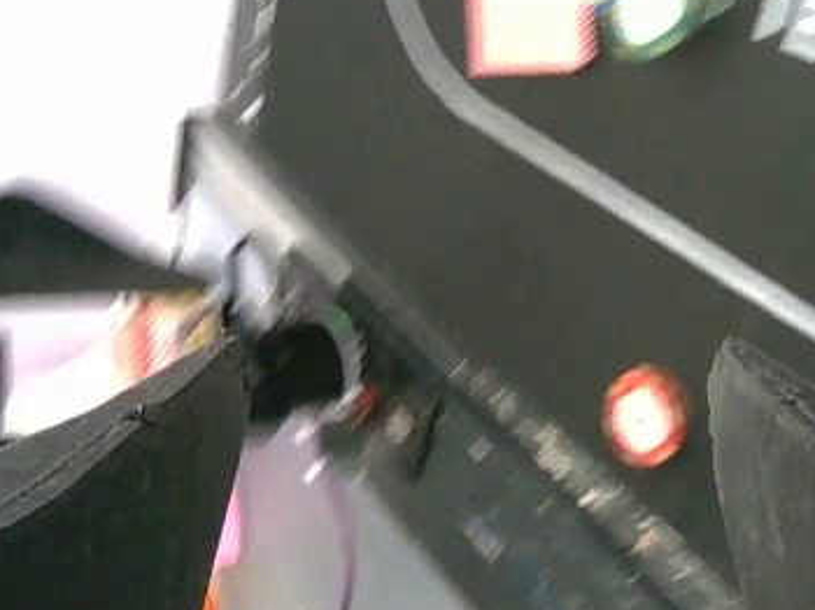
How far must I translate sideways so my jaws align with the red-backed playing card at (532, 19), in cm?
right by 2.5 centimetres

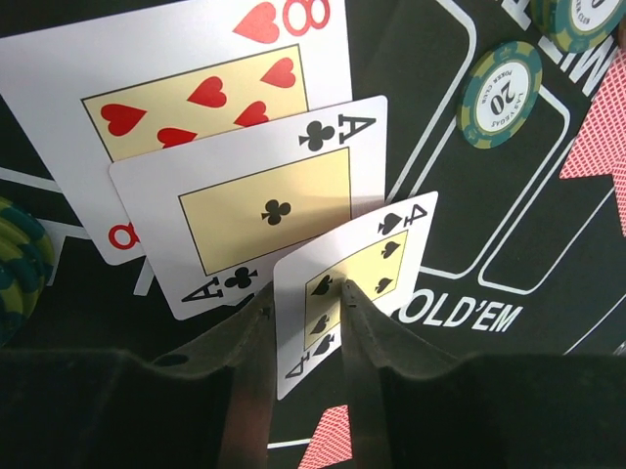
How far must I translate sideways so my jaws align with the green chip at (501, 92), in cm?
right by 7.3 centimetres

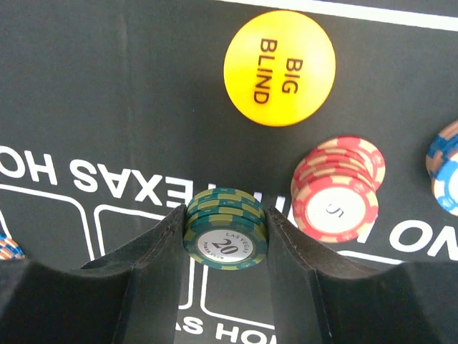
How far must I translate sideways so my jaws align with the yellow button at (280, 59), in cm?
right by 2.4 centimetres

